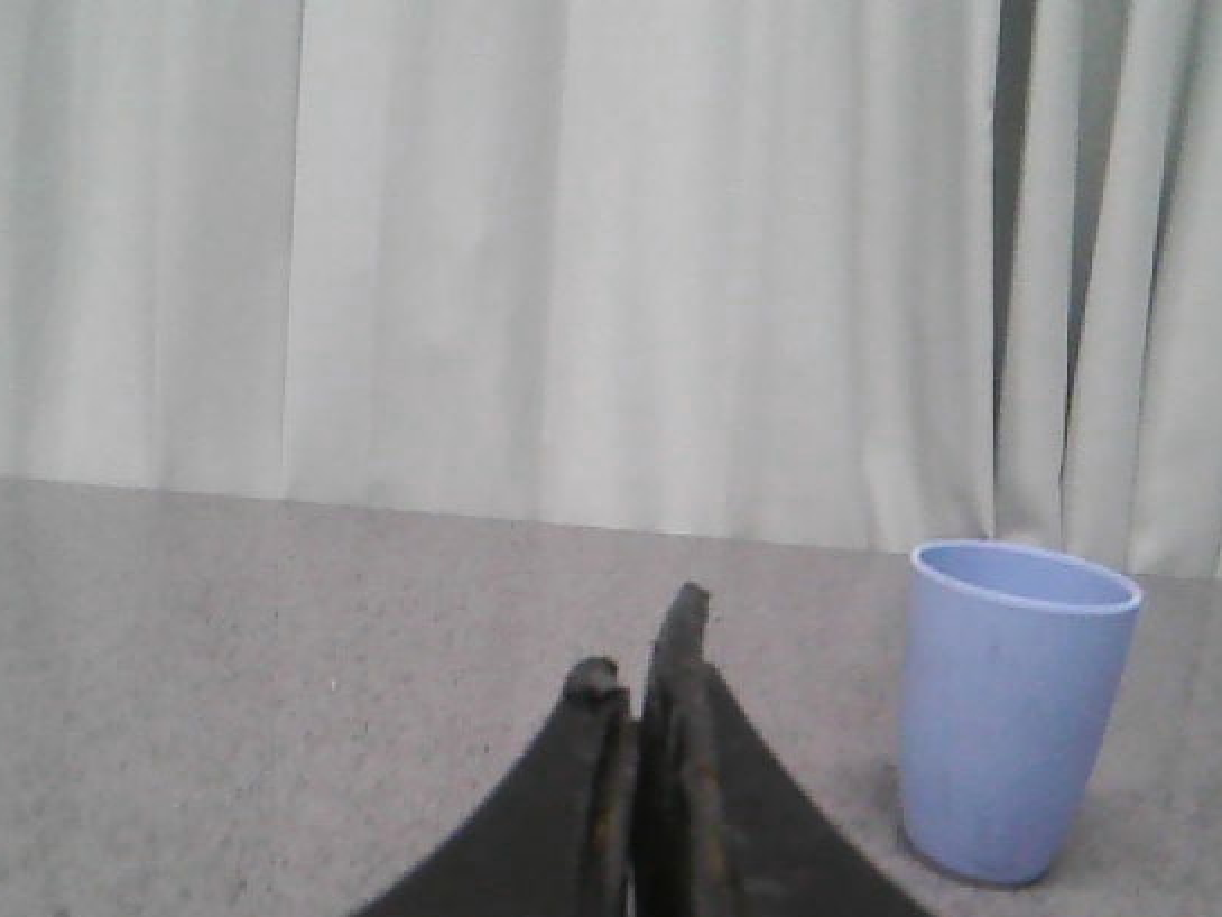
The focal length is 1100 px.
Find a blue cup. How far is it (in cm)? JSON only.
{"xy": [1021, 628], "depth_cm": 35.9}
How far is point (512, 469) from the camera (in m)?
0.798
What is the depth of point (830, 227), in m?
0.762
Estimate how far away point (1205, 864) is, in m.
0.419
